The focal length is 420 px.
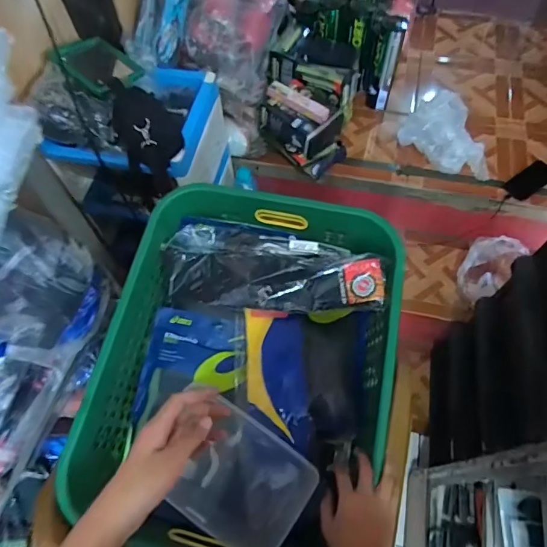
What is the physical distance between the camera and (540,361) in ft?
2.31

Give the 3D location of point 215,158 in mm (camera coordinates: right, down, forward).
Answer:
(-155, -306, 1110)

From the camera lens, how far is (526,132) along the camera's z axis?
124.3 cm

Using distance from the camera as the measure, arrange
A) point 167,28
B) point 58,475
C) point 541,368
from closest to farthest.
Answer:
point 58,475 → point 541,368 → point 167,28

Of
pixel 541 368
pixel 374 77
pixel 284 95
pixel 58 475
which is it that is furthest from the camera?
pixel 374 77

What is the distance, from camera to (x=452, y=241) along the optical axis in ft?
4.27

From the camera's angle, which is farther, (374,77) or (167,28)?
(374,77)

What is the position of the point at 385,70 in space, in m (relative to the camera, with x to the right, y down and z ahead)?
(0.329, -0.597, 1.227)

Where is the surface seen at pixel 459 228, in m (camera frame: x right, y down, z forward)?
(0.562, -0.135, 1.255)

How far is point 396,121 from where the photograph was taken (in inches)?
55.54

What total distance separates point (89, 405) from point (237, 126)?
873 mm

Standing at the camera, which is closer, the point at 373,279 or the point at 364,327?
the point at 373,279

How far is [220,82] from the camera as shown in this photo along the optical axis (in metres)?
1.10

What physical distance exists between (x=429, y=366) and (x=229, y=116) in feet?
3.25

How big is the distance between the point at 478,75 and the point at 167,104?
100.9cm

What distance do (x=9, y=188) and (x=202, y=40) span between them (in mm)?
745

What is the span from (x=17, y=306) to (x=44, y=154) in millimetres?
506

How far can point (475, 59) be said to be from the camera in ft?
4.64

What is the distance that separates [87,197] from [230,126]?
445 mm

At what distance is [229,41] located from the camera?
1013 millimetres

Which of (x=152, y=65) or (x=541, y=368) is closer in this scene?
(x=541, y=368)

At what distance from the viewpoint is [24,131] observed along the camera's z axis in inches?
18.10

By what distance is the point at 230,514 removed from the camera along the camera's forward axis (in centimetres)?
63.6
